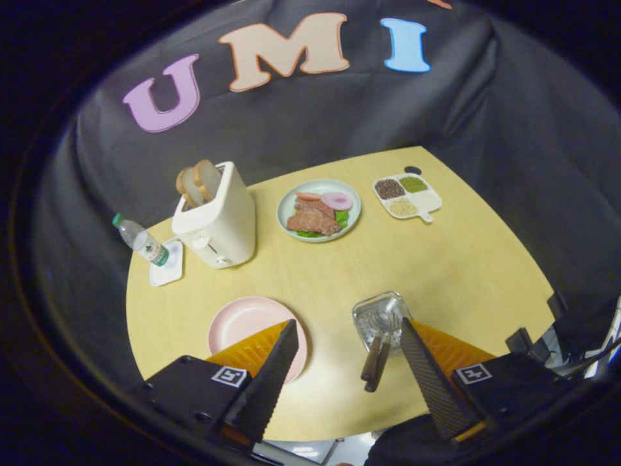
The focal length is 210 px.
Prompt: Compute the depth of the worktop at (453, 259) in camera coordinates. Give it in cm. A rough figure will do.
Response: 39 centimetres.

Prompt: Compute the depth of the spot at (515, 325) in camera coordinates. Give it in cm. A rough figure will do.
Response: 23 centimetres.

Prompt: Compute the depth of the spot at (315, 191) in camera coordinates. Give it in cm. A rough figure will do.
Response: 61 centimetres.

